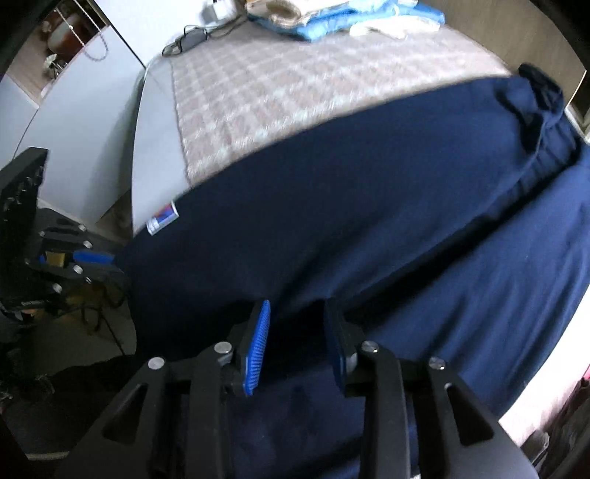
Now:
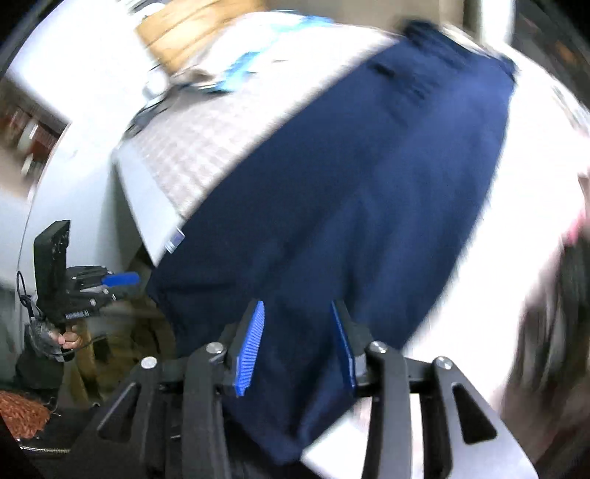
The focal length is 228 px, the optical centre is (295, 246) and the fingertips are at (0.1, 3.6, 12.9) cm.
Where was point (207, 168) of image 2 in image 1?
[247, 122]
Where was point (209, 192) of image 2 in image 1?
[236, 157]
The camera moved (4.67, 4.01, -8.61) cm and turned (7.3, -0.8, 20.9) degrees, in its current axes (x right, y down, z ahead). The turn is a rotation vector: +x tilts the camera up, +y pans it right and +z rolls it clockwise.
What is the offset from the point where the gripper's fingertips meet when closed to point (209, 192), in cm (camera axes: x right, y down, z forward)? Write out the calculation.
Same point in image 1: (236, 157)
Lens distortion: too large to triangulate
Depth ≈ 27.6 cm
Right of the camera ≈ -11.2 cm
Down from the camera ≈ -7.1 cm
From the fingertips = (right, down, depth) - fingertips = (-11.2, -7.1, 27.6) - (0.1, 3.6, 12.9) = (-11.3, -10.7, 14.7) cm
Between the fingers? no
